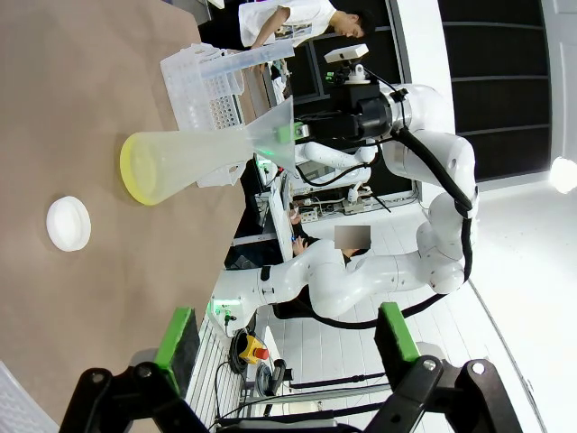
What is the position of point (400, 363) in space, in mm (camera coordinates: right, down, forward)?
(40, 49, 102)

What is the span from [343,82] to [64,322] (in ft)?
1.573

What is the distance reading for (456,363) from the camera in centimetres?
250.9

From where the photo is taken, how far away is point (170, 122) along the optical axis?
55.4 cm

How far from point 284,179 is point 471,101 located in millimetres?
3451

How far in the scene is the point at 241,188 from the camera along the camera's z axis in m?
0.960

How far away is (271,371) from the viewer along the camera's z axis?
1.136 m

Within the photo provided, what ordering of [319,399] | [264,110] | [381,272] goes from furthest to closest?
[264,110] > [319,399] > [381,272]

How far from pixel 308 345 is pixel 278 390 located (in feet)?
7.171

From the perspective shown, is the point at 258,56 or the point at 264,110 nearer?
the point at 258,56

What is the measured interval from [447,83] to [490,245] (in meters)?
2.286

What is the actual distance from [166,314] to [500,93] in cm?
538.7

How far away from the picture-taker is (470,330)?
9.077ft

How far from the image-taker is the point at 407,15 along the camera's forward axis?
3.434 m

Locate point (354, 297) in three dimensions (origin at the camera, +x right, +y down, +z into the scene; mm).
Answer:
(180, 198, 838)

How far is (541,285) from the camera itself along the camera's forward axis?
2.856m

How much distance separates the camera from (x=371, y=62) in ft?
13.394

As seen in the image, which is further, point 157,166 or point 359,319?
point 359,319

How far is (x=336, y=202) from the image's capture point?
5.335m

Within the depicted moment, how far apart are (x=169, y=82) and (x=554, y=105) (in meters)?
6.231

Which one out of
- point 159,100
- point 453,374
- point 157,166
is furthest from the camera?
point 159,100

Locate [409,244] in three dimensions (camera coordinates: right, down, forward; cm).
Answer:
(167.4, 29.4, 423.7)

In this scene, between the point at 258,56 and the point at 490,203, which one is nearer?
the point at 258,56
